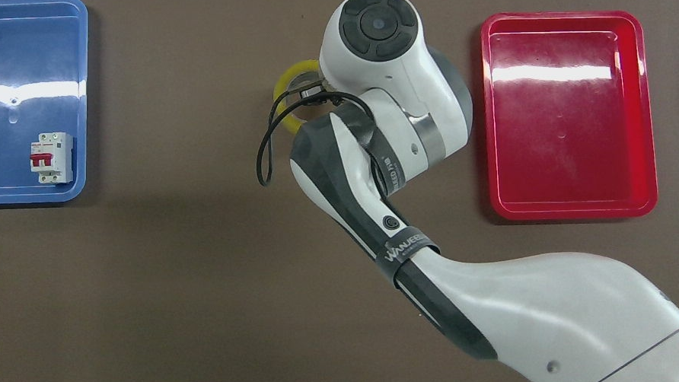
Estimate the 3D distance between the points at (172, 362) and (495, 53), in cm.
71.9
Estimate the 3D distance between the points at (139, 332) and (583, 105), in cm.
80.1
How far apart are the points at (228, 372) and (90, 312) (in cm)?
23.6
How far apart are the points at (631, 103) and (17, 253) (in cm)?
101.5
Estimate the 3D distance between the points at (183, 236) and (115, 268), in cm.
11.9
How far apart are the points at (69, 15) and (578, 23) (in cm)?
83.7
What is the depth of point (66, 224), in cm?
83.8
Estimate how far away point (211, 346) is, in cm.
81.6
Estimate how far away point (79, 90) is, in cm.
84.6
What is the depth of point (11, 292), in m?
0.817
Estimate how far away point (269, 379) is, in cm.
81.4
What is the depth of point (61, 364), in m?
0.808
